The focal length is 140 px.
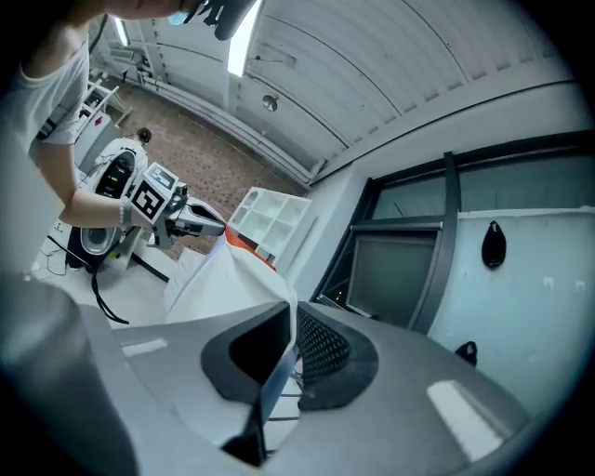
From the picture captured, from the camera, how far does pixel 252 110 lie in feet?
5.729

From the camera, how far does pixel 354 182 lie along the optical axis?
1469 millimetres

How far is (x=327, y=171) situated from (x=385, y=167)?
2.937ft

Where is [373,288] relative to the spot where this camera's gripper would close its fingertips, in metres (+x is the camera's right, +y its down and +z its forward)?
(0.720, 0.417, 0.988)

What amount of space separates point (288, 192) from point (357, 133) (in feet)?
4.569

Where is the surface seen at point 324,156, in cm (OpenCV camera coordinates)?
(51.9, -122.1, 201.5)

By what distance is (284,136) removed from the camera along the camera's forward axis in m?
2.026

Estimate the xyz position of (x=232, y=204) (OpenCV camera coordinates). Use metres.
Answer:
(-0.907, -0.463, 2.076)

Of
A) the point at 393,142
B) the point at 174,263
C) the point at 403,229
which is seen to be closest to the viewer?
the point at 403,229

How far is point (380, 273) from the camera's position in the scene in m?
1.067

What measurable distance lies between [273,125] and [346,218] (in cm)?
182.1

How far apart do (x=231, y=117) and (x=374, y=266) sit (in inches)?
102.27

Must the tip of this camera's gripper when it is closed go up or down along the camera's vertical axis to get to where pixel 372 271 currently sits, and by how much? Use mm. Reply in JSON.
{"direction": "down", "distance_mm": 281}

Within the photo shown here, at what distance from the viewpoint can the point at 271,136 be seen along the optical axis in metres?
2.149

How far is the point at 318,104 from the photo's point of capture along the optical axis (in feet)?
4.188

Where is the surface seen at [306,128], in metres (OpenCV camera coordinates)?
(0.205, -1.474, 1.693)

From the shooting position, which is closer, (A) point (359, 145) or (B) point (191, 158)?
(A) point (359, 145)

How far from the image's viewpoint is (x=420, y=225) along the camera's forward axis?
0.751 metres

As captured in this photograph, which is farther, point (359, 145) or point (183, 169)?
point (183, 169)

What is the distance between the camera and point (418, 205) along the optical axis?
3.237 feet

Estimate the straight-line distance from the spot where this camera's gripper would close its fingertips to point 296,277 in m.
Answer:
1.198

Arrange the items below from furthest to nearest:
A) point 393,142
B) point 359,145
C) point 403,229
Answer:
point 359,145 → point 393,142 → point 403,229

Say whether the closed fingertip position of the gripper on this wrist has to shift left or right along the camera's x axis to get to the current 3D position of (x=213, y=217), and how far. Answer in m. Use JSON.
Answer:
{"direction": "left", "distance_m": 0.160}

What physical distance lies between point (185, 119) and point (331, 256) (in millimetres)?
3183

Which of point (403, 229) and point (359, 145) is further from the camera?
point (359, 145)

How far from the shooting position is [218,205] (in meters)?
1.998

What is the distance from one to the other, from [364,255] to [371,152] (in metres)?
1.099
